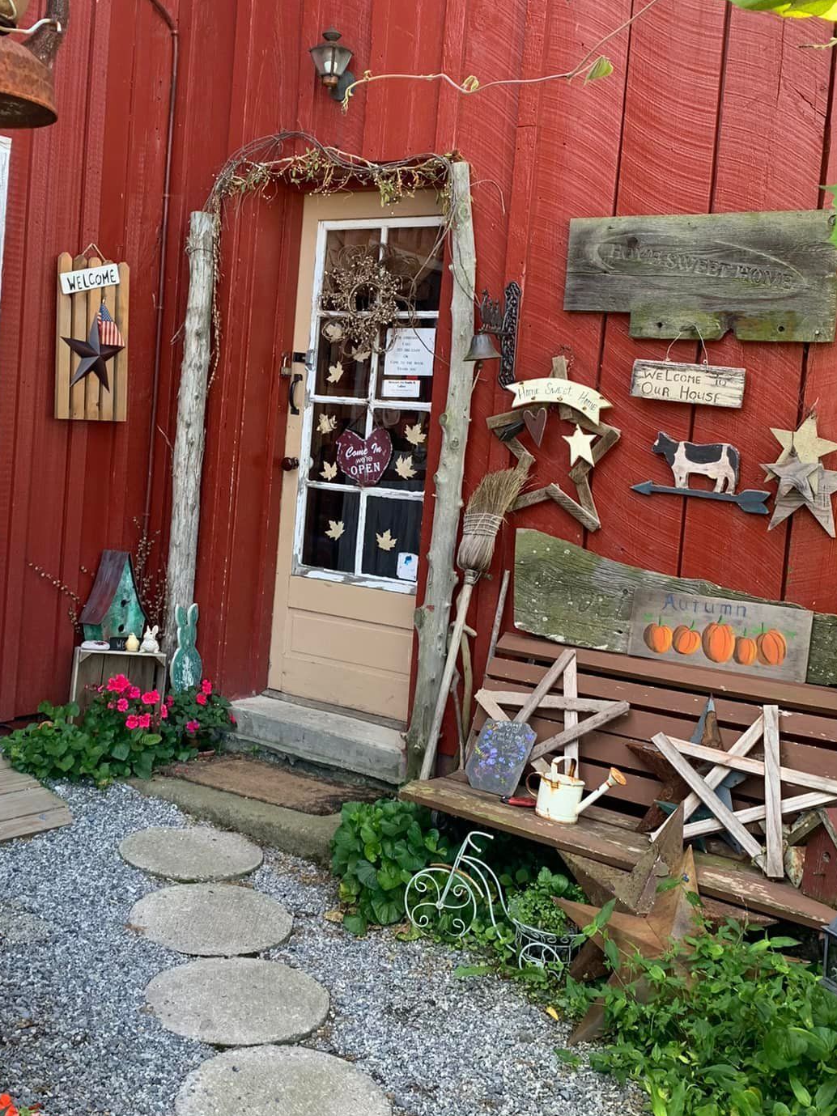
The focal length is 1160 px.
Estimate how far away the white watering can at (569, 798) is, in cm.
365.6
